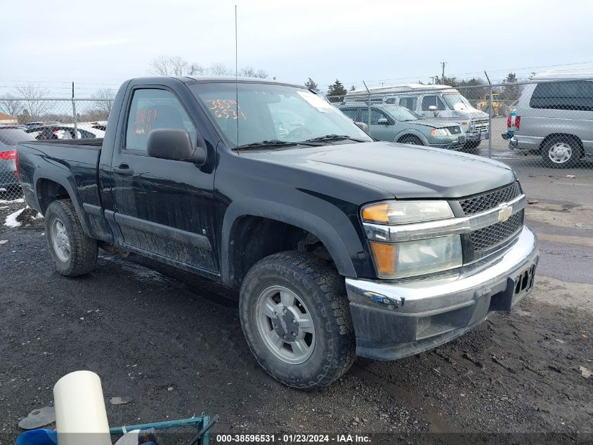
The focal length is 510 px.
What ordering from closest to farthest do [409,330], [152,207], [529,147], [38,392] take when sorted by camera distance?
[409,330] → [38,392] → [152,207] → [529,147]

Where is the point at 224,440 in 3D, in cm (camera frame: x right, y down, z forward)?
(-37, 113, 263)

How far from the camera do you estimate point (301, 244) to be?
3297 millimetres

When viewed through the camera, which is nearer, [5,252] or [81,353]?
[81,353]

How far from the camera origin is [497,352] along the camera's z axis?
3470mm

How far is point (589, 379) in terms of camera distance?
123 inches

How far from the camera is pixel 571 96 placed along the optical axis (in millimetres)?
11464

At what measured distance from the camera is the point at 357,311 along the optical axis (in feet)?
8.57

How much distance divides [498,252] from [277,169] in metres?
1.42

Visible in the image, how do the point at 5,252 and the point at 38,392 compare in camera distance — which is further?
the point at 5,252

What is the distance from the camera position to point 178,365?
3.40 meters

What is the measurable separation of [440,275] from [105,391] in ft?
6.93

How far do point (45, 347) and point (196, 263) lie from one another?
4.19 ft

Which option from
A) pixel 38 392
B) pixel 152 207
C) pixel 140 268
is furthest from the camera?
pixel 140 268

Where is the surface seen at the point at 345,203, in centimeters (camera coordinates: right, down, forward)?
(25, -10, 264)

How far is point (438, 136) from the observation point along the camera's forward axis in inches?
499

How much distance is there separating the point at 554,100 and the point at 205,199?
11030mm

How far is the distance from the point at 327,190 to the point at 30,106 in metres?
12.0

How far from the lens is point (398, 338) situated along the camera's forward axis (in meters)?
2.55

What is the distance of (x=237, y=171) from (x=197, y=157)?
0.34 metres

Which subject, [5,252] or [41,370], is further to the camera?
[5,252]

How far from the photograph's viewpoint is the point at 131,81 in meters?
4.26

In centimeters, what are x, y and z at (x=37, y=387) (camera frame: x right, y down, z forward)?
(-162, 103, 317)
